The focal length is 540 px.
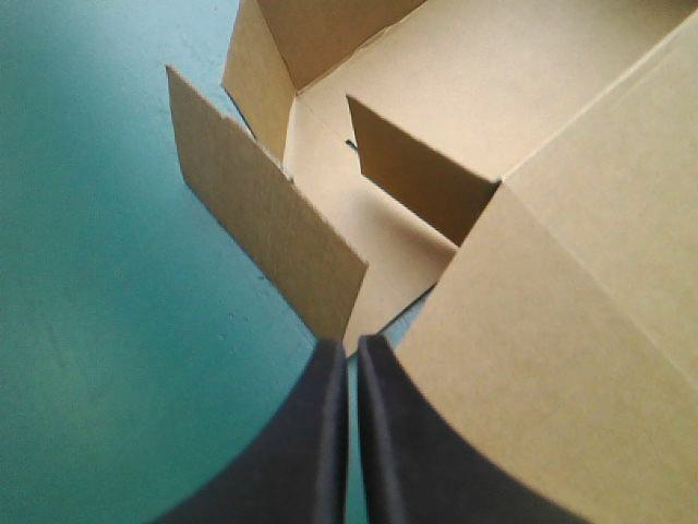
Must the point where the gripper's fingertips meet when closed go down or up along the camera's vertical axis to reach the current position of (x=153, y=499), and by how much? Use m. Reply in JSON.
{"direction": "down", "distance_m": 0.111}

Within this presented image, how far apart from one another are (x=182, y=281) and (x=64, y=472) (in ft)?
0.410

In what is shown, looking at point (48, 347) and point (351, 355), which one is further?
point (48, 347)

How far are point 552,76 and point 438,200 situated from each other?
0.154 metres

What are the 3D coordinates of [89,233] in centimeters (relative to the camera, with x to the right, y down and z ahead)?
(-17.9, -0.2, 38.1)

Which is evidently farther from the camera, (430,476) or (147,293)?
(147,293)

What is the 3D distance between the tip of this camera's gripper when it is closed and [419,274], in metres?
0.212

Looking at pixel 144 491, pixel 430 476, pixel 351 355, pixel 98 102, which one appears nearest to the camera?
pixel 430 476

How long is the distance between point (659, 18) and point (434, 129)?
0.175 meters

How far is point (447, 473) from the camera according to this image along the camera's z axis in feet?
0.223

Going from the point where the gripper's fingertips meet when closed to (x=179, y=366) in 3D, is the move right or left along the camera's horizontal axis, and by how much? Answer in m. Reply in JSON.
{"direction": "left", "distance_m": 0.101}

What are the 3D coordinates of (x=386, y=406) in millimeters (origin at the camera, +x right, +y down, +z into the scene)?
(7, 27, 86)

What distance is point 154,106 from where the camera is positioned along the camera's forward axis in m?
0.425

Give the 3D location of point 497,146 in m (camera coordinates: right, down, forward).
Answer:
(0.101, -0.058, 0.357)

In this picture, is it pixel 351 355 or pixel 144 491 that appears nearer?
pixel 351 355

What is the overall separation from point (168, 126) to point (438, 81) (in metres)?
0.206

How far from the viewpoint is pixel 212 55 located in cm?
43.8

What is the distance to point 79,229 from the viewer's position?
0.384 metres

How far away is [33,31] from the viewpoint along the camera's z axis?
0.488 metres

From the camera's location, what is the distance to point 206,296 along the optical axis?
0.345 metres

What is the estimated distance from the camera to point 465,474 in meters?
0.068

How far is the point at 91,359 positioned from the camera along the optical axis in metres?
0.338

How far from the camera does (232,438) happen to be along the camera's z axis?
30.2 centimetres

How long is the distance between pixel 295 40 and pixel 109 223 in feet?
0.603

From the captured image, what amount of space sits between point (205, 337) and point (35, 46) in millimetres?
330

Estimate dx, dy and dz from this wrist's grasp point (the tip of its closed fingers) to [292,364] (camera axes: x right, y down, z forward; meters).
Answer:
(-0.032, 0.044, 0.195)

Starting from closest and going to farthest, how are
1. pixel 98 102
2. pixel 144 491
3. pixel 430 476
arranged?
pixel 430 476 < pixel 144 491 < pixel 98 102
